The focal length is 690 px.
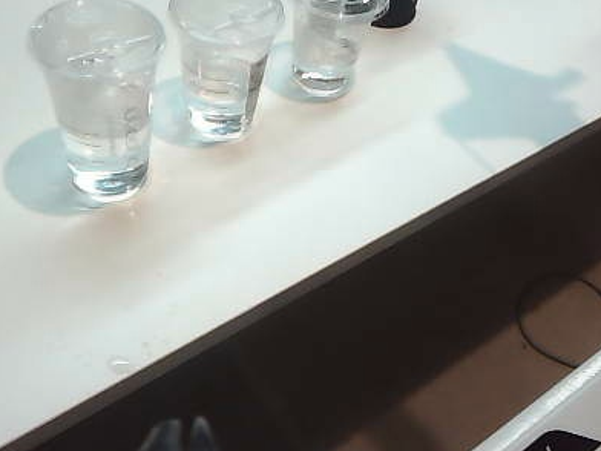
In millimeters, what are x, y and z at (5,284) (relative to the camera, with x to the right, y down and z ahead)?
(-221, 44, 513)

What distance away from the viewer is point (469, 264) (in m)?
1.570

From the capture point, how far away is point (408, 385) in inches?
53.57

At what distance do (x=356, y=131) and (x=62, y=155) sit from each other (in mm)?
276

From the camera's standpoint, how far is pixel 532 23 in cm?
83.3

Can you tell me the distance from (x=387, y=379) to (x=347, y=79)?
811 mm

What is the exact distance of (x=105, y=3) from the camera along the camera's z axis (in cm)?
49.6

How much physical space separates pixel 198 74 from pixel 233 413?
832 mm

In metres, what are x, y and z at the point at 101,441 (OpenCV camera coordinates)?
(-0.338, 0.365, 1.197)

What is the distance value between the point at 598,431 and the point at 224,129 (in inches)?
14.77

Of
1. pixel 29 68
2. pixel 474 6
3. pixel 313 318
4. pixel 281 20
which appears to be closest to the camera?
pixel 281 20

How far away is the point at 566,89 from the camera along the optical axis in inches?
29.87

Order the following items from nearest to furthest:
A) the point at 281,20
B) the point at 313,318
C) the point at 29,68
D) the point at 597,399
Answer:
the point at 597,399 < the point at 281,20 < the point at 29,68 < the point at 313,318

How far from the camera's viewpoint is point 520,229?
1.660 metres

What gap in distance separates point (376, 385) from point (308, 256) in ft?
2.747

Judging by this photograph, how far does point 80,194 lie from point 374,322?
949mm

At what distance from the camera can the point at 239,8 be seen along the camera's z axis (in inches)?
22.34

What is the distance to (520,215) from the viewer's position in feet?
5.529

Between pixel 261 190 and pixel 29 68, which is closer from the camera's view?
pixel 261 190

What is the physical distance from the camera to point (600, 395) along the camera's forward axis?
532mm

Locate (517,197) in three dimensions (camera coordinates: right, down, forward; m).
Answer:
(0.521, -0.071, 1.722)

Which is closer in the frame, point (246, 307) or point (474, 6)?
point (246, 307)
